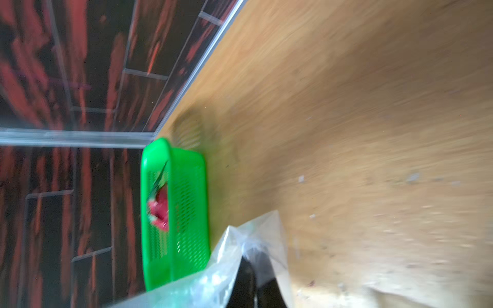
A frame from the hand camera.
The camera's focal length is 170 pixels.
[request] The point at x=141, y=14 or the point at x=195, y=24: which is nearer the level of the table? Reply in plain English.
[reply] The one that's lower is the point at x=195, y=24.
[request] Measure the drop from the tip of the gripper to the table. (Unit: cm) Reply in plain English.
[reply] To bring its tips level with the table, the hand must descend 14.0 cm.
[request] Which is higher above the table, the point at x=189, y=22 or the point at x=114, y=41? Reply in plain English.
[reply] The one that's higher is the point at x=114, y=41.
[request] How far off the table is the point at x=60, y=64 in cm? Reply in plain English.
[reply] Relative to the table, the height of the point at x=60, y=64 is 26.1 cm.
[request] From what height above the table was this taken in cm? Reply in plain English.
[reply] The camera is 20.5 cm above the table.
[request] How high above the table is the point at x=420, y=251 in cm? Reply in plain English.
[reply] Relative to the table, the height of the point at x=420, y=251 is 0.0 cm.
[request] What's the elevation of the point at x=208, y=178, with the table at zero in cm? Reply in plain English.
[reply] The point at x=208, y=178 is 0.0 cm above the table.
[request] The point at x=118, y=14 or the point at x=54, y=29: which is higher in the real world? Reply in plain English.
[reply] The one that's higher is the point at x=54, y=29.
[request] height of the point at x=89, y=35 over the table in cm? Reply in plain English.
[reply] Measured up from the table, the point at x=89, y=35 is at 21.1 cm.
